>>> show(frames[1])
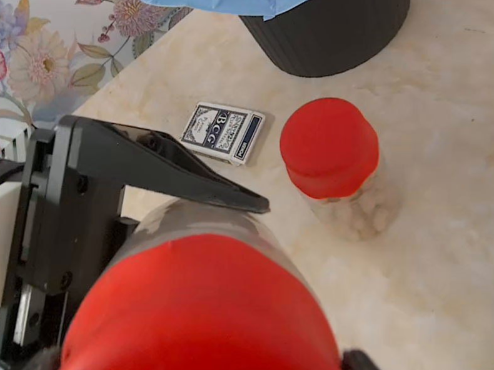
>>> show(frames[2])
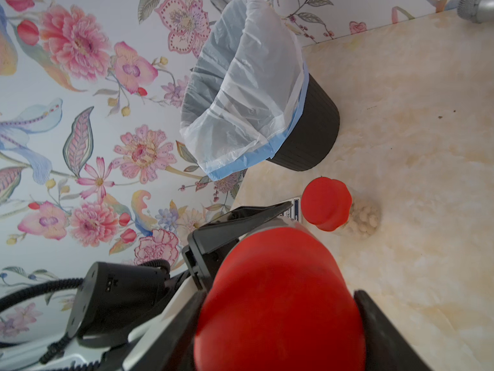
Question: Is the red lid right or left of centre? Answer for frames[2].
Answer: right

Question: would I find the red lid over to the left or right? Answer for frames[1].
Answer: right

